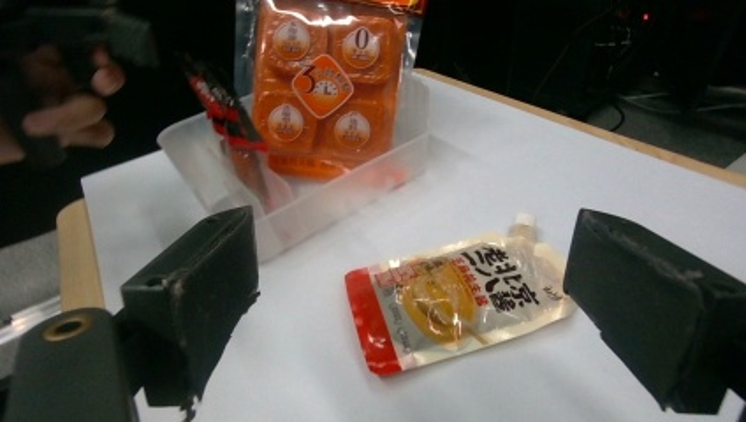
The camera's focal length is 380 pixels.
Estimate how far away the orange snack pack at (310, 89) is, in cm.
38.5
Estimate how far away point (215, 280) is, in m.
0.073
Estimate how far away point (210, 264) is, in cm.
7.1
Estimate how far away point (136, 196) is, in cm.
44.2
